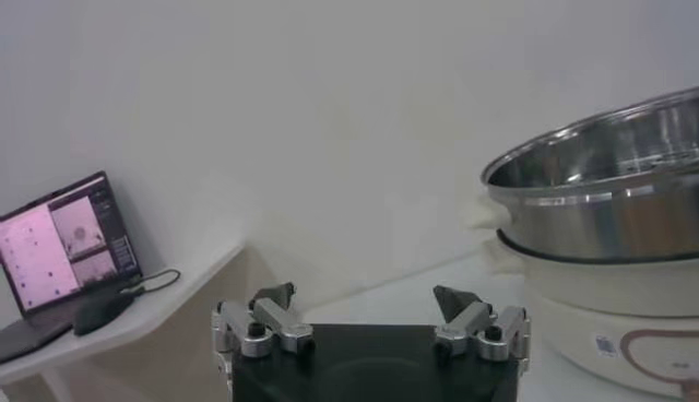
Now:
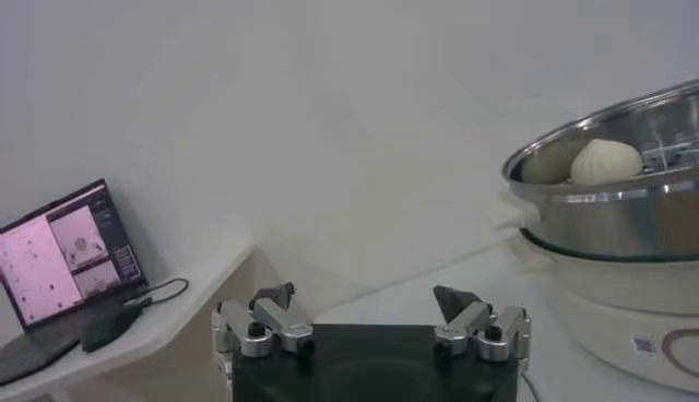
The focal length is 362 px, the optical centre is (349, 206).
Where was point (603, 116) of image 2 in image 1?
[582, 126]
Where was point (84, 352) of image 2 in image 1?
[76, 336]
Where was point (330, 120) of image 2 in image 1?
[325, 122]
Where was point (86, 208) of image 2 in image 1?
[86, 198]
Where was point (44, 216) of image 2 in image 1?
[45, 205]
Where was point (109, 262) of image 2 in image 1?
[107, 252]
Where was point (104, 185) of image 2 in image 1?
[104, 177]
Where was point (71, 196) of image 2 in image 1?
[72, 186]
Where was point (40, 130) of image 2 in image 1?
[46, 121]
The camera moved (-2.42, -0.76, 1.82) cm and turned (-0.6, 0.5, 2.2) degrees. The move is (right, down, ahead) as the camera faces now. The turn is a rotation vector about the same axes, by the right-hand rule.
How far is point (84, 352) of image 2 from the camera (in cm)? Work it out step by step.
Match in image 1: (76, 336)
Lens distortion: small
Without the rotation = (76, 336) rotated by (0.6, -0.5, -2.2) degrees = (77, 343)
Shift in y = 343 - 352 = -9 px, too small to triangulate
Depth ~ 54.7 cm
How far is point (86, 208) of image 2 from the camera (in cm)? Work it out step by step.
Match in image 1: (86, 198)
Lens distortion: small
Without the rotation = (86, 198) rotated by (0.6, -0.5, -2.2) degrees = (81, 204)
Shift in x = 81 - 86 = -5 px, too small to triangulate
Depth ~ 82.4 cm
